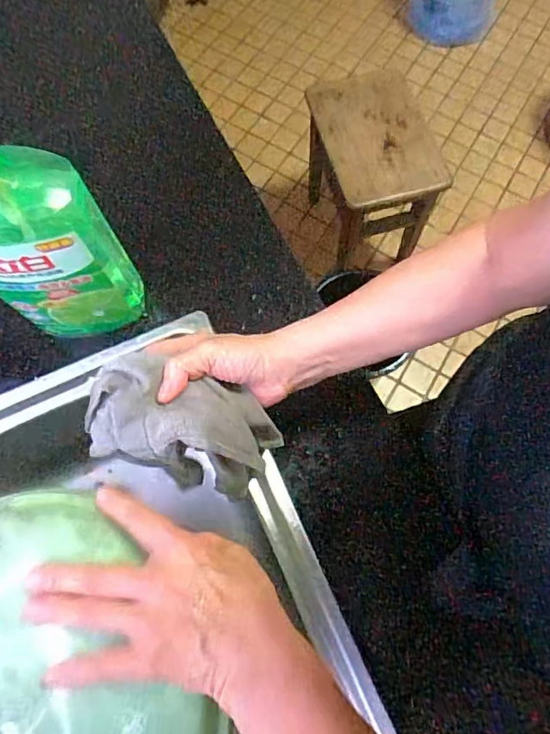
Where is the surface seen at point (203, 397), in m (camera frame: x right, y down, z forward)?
(-0.052, 0.020, 0.392)

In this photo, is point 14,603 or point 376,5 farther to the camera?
point 376,5

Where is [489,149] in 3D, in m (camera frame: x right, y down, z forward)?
(0.624, -0.632, 1.400)

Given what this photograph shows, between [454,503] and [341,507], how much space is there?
0.104 m

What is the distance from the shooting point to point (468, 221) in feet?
4.458

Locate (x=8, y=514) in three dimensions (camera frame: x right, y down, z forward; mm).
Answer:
(-173, 94, 360)

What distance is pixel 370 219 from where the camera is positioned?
1115 millimetres

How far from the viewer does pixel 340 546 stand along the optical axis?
0.485 m

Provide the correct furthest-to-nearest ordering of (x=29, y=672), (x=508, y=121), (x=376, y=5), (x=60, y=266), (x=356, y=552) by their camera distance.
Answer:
(x=376, y=5), (x=508, y=121), (x=356, y=552), (x=60, y=266), (x=29, y=672)

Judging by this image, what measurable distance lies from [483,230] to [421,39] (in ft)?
5.000

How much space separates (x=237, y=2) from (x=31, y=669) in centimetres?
189.3

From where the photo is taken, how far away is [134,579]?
321mm

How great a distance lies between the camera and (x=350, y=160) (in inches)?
38.66

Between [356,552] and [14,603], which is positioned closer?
[14,603]

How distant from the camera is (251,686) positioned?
11.45 inches

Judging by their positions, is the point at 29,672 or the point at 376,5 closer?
the point at 29,672

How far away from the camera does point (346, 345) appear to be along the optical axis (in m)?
0.389

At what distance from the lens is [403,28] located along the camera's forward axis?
1.520 metres

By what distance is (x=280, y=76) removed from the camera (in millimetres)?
1540

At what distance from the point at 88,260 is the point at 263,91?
4.456 ft

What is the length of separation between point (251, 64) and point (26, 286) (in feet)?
4.676

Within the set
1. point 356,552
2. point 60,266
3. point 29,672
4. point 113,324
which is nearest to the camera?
point 29,672

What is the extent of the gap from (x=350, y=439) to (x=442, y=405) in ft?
0.311
